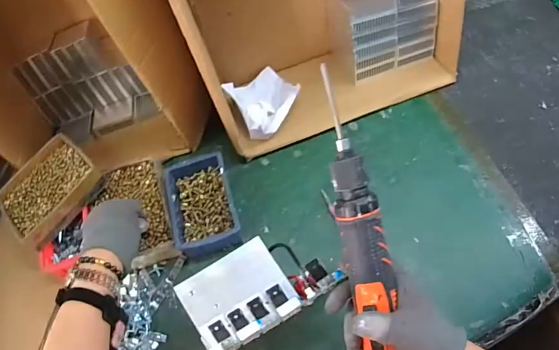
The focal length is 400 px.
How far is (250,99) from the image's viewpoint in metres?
0.700

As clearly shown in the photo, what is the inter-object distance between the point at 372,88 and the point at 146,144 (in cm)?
41.3

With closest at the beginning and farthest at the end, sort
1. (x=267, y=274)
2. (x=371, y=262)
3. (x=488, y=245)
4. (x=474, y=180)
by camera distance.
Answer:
(x=371, y=262) < (x=267, y=274) < (x=488, y=245) < (x=474, y=180)

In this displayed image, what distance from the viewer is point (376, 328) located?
12.13 inches

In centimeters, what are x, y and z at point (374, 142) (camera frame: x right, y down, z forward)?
(15.4, -5.0, 62.9)

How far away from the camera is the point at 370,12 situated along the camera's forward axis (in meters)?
0.575

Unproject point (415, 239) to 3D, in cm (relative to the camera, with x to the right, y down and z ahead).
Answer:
(19.3, 9.4, 53.5)

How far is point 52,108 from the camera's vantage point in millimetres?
675

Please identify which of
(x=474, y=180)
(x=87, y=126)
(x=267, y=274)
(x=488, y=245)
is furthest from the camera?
(x=87, y=126)

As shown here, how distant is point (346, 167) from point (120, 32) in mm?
324

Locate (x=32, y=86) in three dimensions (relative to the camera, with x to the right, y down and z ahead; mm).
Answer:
(-464, -156, 627)

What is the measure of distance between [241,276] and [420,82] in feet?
1.560

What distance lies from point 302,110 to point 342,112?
2.84 inches

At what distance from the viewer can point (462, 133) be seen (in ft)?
1.998

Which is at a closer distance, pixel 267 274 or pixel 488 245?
pixel 267 274

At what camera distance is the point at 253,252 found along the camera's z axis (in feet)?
1.352

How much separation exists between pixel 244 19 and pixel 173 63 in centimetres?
16.8

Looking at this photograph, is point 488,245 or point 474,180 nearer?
point 488,245

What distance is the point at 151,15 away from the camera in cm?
47.7

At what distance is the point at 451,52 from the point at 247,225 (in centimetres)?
46.1

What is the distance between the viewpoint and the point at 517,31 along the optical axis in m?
0.728

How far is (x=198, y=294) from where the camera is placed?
0.395m
